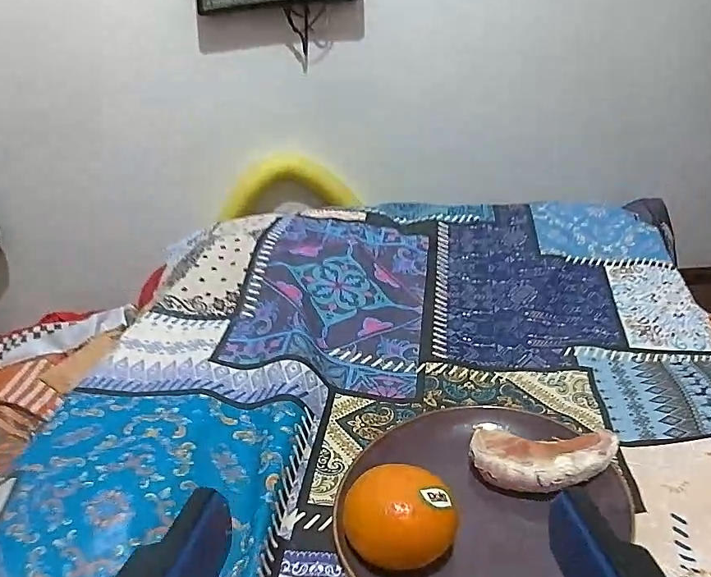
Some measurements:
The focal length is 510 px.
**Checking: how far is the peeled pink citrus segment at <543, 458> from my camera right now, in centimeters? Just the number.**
31

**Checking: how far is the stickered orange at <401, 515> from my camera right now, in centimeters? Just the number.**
25

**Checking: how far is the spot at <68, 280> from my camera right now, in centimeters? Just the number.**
135

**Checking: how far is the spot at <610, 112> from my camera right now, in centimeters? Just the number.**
136

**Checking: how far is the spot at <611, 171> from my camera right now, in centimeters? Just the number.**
145

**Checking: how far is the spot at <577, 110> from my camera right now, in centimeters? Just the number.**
134

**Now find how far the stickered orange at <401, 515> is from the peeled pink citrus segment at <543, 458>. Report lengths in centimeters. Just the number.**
12

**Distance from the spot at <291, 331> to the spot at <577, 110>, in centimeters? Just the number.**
128

